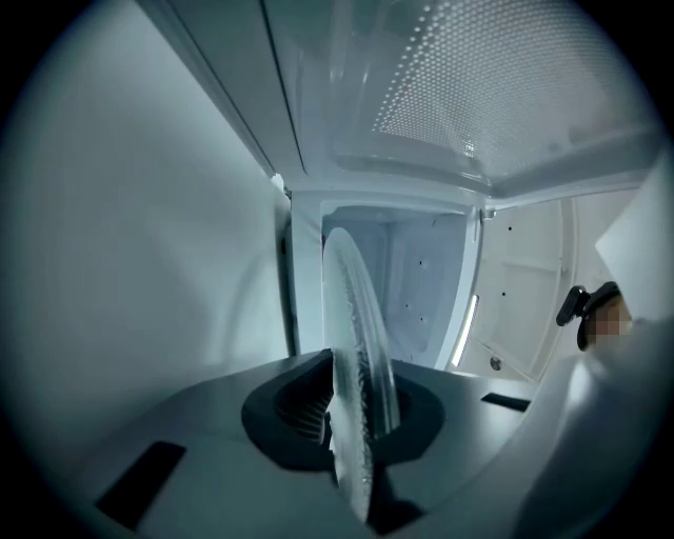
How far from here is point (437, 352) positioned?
0.677 feet

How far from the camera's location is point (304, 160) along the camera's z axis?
8.8cm

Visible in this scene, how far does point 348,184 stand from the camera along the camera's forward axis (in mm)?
121

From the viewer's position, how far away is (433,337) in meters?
0.22

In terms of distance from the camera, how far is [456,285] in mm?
182

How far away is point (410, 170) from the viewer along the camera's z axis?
3.84 inches

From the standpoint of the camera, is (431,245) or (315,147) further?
(431,245)

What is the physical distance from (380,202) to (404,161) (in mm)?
63

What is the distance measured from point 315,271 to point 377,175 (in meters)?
0.10

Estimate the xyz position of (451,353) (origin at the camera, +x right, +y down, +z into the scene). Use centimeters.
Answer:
(18.0, 13.2, 20.3)

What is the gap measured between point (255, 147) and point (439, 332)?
29.2 cm

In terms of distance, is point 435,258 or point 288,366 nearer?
point 288,366

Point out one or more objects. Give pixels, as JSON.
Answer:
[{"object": "plate", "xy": [358, 337]}]

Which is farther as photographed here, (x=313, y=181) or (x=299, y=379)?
(x=313, y=181)

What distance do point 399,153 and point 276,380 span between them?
146 mm

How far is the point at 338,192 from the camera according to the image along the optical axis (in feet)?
0.44

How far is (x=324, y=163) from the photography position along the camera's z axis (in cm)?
9.3

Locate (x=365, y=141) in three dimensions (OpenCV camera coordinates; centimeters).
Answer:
(1.6, -7.3, 7.5)
